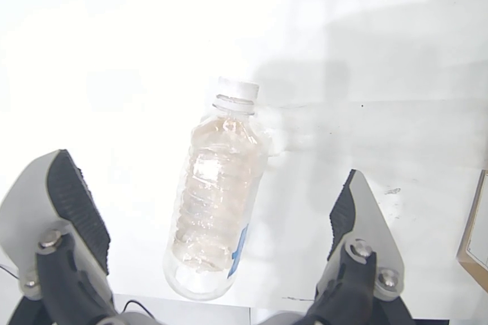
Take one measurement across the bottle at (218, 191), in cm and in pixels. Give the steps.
True span ≈ 18.3 cm
Endpoints: (194, 299), (243, 82)
Apparent span = sqrt((243 - 194)^2 + (299 - 82)^2) = 222 px
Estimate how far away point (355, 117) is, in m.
0.218
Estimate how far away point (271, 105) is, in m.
0.226
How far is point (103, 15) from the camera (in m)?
0.222
